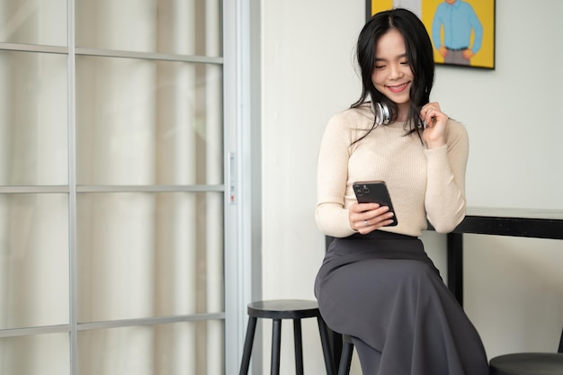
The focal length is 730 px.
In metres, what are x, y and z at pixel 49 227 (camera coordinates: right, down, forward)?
(-0.78, 0.13, 2.44)

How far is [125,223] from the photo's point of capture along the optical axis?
2.55 m

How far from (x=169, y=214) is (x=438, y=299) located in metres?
1.28

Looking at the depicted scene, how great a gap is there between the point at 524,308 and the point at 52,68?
2.26m

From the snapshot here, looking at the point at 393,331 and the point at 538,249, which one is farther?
the point at 538,249

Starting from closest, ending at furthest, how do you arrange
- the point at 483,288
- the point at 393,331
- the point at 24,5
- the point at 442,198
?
1. the point at 393,331
2. the point at 442,198
3. the point at 24,5
4. the point at 483,288

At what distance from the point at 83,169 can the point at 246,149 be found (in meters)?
0.59

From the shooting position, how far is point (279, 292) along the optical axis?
271 centimetres

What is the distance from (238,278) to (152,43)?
35.9 inches

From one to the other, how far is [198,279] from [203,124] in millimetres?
570

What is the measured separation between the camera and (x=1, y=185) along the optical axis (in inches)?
93.3

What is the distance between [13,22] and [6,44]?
8cm

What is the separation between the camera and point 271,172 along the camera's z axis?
2697mm

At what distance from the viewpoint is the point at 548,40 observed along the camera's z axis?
3336 mm

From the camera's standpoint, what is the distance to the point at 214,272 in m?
2.70

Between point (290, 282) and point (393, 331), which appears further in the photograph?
point (290, 282)

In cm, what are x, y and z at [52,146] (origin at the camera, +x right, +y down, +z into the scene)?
(-77, -14, 245)

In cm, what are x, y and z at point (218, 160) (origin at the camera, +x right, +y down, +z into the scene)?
(-23, -10, 270)

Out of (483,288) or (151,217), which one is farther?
(483,288)

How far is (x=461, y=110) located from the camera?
3.11 m

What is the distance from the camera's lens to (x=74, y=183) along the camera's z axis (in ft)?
8.09

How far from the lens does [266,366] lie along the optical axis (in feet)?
8.87

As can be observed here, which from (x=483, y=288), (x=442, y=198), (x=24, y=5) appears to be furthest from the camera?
(x=483, y=288)
